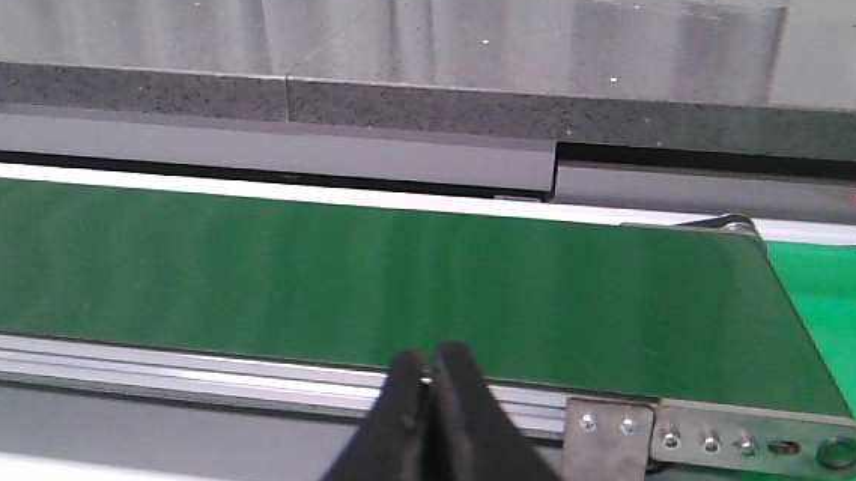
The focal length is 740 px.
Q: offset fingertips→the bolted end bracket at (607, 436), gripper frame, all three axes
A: It needs 6.9 cm to the right, 12.2 cm down and 14.9 cm forward.
